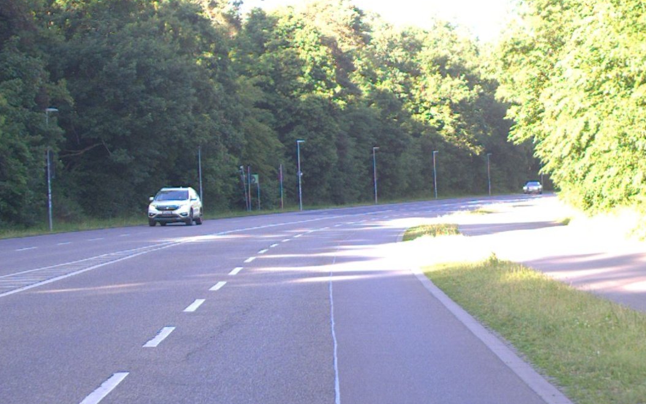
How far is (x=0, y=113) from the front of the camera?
72.5 meters

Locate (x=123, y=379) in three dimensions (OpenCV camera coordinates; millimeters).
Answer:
(-1606, 1420, 16875)

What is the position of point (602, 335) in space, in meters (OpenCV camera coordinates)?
(2.70, 1.28, 20.28)

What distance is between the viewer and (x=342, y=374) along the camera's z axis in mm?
17309

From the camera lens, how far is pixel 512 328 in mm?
22898

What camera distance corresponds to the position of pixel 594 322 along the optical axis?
74.2ft

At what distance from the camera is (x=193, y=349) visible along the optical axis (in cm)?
1986

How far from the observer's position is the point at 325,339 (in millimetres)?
21317

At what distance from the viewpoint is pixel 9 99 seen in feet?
239

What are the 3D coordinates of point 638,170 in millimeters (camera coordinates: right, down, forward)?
(9159, -916, 61019)

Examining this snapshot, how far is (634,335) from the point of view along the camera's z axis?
2046 centimetres

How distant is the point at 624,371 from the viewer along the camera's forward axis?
17.2 m

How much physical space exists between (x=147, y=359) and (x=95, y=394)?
3.30 metres
